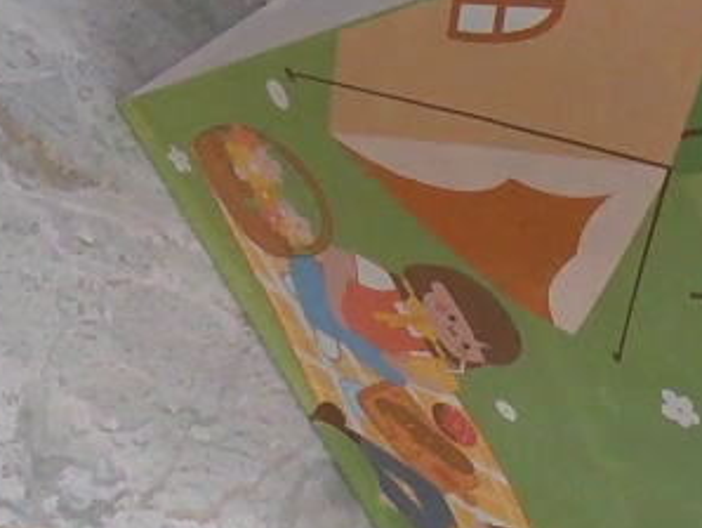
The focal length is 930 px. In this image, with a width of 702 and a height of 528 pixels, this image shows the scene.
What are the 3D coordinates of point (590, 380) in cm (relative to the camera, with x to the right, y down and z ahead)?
(4.5, 2.2, 17.4)

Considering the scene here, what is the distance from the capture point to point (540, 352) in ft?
0.59

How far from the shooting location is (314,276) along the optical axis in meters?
0.23

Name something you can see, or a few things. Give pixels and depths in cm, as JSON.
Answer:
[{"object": "printed bag", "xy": [611, 319], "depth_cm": 16.0}]

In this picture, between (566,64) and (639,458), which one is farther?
(639,458)

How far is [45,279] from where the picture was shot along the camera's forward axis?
0.24 metres

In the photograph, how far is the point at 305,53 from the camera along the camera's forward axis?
179 mm

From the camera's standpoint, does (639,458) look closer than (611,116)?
No

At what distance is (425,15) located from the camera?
0.500 ft

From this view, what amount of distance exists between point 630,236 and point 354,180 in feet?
0.21

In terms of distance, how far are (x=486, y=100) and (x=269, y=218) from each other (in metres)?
0.09

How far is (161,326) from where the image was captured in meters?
0.26

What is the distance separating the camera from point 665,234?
0.463 ft

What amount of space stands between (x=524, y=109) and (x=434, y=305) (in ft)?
0.20

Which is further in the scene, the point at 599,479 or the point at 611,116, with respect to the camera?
the point at 599,479

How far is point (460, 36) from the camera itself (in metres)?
0.15

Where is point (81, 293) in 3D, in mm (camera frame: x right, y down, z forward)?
(-72, 8, 244)

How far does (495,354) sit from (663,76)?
8.0 cm
